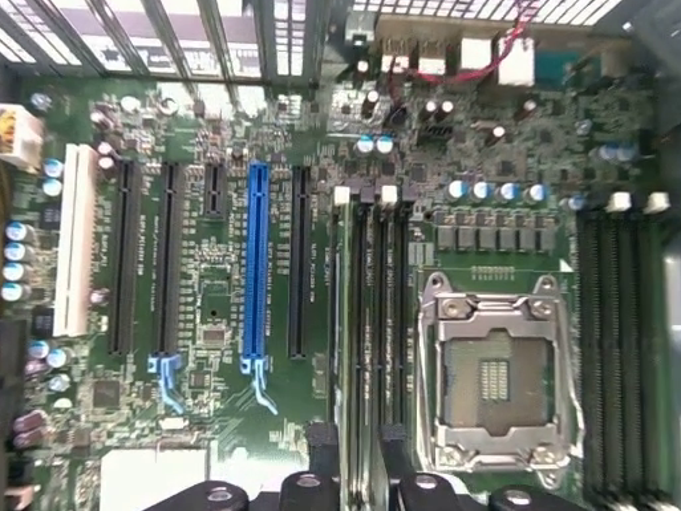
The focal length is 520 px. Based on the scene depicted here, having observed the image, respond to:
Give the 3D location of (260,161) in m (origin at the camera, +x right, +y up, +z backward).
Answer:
(-0.039, 0.047, -0.257)

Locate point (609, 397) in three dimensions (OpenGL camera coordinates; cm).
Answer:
(13.4, -7.1, -26.2)

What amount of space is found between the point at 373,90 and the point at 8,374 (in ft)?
0.70

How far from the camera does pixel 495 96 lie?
258 millimetres

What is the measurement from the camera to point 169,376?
232 mm

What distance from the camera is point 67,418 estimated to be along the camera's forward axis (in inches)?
9.38

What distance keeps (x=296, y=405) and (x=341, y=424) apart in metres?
0.02

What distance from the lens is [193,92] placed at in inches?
10.11

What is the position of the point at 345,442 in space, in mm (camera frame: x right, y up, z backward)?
(2, -88, -246)

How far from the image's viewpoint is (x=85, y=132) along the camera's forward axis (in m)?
0.25

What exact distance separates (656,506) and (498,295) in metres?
0.12

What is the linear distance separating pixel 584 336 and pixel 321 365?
13.3 centimetres

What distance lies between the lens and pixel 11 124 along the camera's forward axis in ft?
0.73

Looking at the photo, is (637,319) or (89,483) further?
(637,319)

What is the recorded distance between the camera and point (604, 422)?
0.855ft

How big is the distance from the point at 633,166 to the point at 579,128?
0.04 m

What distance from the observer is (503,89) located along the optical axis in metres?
0.25

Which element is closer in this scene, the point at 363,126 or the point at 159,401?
the point at 159,401

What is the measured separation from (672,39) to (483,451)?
0.20 meters

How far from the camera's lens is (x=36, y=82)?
0.25m
